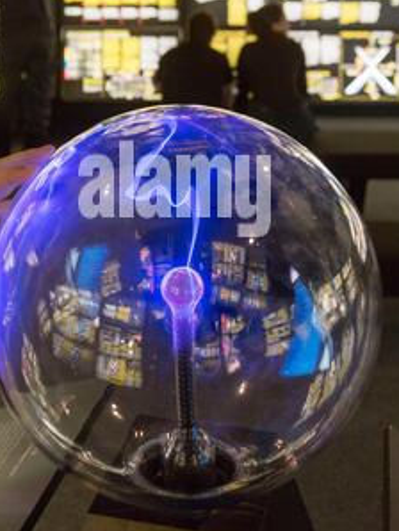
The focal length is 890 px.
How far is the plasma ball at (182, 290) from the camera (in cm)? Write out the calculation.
Endpoints: (182, 266), (182, 312)
Real size ≈ 3.0 cm
Apparent size = 312 - 266 = 46 px
Distance from the camera = focal length * real size / apparent size = 890 * 3.0 / 46 = 58.0 cm
